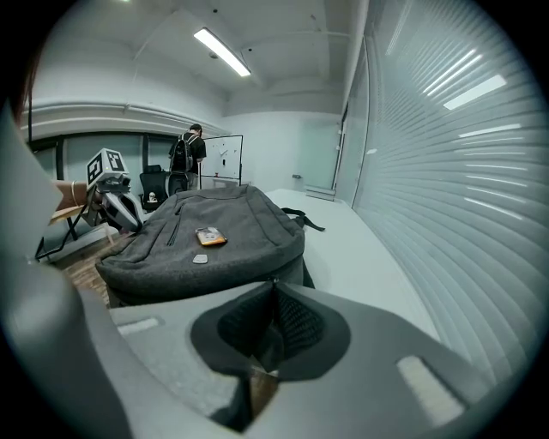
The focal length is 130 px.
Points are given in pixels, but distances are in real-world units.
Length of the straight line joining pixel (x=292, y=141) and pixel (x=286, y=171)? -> roughly 2.4 feet
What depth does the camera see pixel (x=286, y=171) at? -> Its depth is about 9.6 feet.
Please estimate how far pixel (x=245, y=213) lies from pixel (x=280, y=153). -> That's roughly 9.7 feet.
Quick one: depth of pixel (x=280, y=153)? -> Roughly 9.4 feet from the viewpoint.
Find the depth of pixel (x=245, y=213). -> Its depth is about 1.0 feet.
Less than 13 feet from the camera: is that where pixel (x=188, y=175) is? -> yes
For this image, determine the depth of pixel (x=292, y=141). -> Looks like 8.8 feet.
